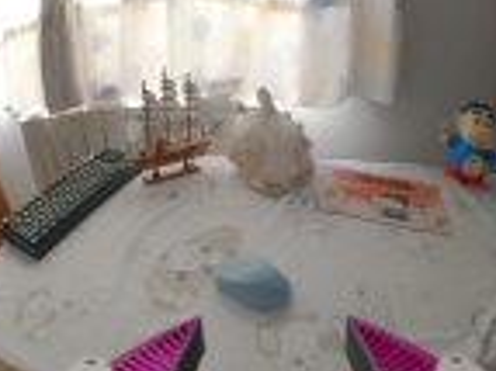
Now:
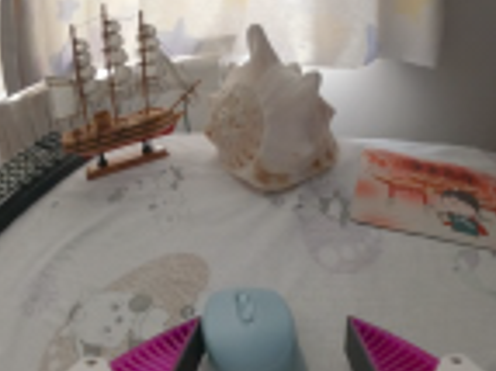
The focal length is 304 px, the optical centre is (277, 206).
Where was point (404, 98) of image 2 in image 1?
[368, 127]
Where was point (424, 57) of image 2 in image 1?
[384, 96]
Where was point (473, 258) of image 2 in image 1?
[395, 232]
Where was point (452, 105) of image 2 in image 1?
[408, 131]
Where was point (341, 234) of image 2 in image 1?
[314, 217]
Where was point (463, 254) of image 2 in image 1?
[388, 230]
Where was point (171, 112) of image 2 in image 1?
[205, 141]
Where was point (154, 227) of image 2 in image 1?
[204, 213]
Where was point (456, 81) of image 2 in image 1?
[411, 112]
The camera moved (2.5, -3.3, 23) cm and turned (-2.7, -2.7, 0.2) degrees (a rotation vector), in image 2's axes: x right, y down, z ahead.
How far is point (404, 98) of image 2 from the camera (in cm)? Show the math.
In image 1: (368, 127)
Lens distortion: too large to triangulate
Depth by eye ≈ 65.2 cm
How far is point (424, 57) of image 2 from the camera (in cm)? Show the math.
In image 1: (384, 96)
Lens distortion: too large to triangulate
Depth by eye ≈ 54.3 cm
